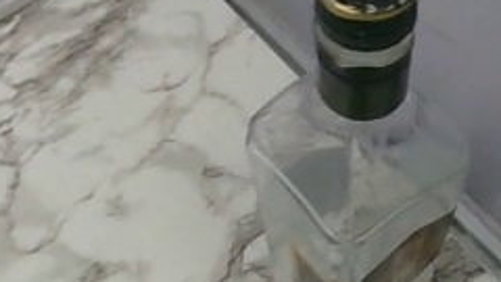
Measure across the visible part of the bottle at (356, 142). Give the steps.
Physical size ≈ 7.2 cm
Opposite edges: (254, 166), (447, 121)
Apparent size = √((447 − 254)² + (166 − 121)²) = 198 px
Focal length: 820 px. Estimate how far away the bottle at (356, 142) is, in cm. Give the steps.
Distance from the camera = focal length × physical size ÷ apparent size = 820 × 7.2 ÷ 198 = 29.8 cm
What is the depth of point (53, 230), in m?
0.485
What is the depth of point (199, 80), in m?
0.532
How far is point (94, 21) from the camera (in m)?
0.550
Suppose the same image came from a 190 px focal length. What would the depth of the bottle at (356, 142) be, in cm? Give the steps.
Distance from the camera = focal length × physical size ÷ apparent size = 190 × 7.2 ÷ 198 = 6.9 cm
